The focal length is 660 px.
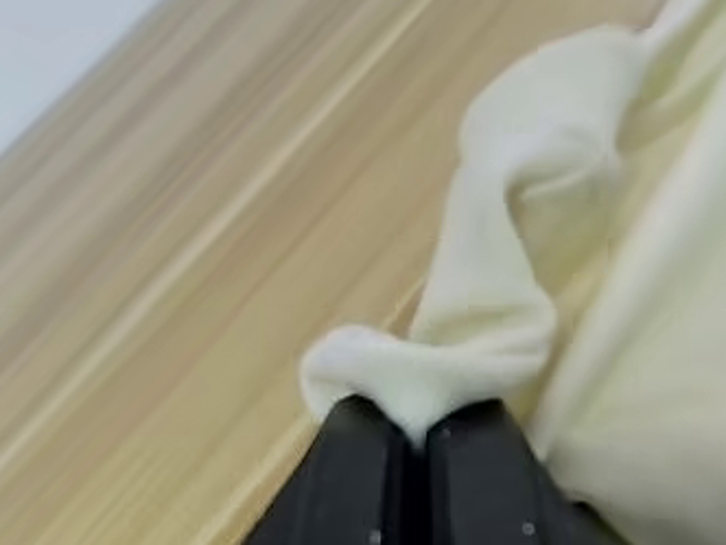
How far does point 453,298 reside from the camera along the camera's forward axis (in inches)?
3.46

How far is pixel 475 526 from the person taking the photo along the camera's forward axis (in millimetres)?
62

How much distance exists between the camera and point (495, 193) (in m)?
0.097

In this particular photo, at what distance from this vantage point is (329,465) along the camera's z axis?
7.0cm

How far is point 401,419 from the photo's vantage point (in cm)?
7.7

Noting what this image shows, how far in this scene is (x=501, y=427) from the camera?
0.074 metres

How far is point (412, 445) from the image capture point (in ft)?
0.249

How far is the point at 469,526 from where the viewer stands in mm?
62
